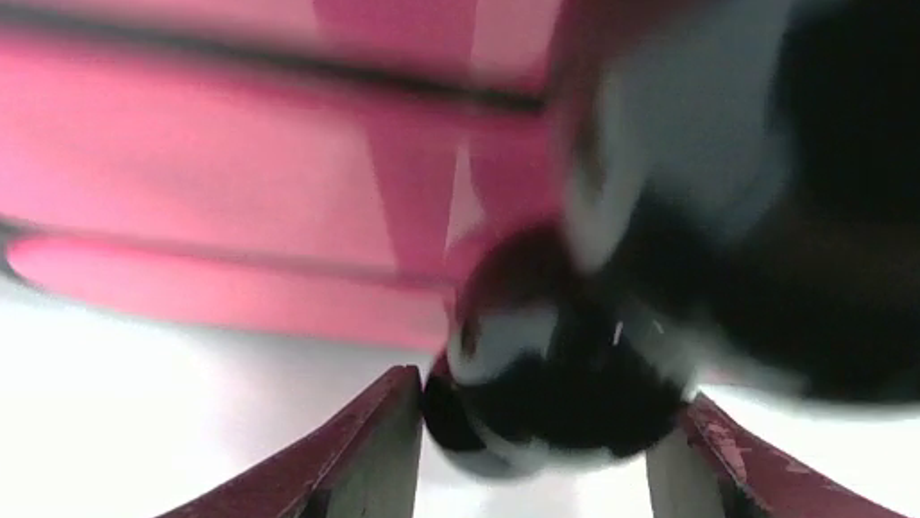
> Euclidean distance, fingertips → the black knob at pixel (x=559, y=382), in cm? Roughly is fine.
About 6 centimeters
